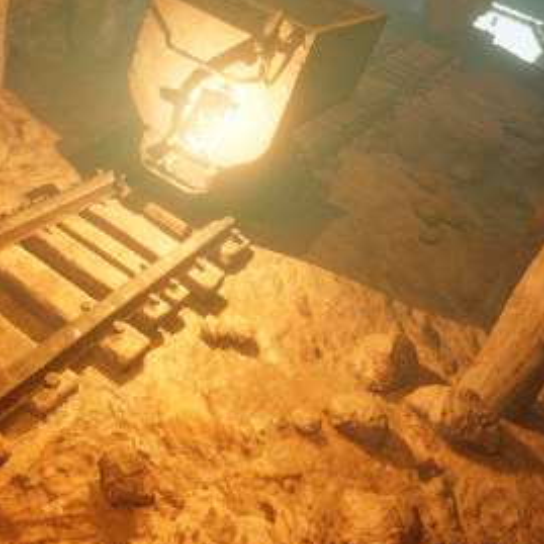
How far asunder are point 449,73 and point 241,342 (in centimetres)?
933

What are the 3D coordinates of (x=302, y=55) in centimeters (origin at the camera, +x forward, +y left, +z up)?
(320, -15, 112)

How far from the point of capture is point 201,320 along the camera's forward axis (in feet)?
12.1

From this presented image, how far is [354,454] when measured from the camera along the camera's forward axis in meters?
3.30

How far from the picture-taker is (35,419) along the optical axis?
2635mm

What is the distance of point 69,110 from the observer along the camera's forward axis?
4.94 m

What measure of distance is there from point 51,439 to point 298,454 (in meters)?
1.10

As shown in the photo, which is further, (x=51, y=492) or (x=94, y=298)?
(x=94, y=298)

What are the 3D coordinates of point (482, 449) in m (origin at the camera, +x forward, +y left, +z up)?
(3.44, -0.98, -0.78)

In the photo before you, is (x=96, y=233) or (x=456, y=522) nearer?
(x=456, y=522)

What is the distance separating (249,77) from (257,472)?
6.10 feet

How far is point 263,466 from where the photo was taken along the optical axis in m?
3.00

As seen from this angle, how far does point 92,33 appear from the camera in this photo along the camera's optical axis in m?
5.35

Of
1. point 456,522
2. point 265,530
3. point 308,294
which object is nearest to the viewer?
point 265,530

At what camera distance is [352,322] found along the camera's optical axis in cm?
408

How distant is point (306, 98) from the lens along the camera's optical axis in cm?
363

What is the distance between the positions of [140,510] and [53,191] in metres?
2.03

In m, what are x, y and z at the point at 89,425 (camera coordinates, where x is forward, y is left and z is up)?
(2.75, 0.74, -0.58)

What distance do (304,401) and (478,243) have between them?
287 centimetres

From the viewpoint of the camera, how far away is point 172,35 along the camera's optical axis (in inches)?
135

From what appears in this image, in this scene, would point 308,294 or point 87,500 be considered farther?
point 308,294

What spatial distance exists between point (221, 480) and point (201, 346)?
82 cm

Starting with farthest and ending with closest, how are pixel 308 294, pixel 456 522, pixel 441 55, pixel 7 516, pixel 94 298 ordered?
pixel 441 55 → pixel 308 294 → pixel 94 298 → pixel 456 522 → pixel 7 516
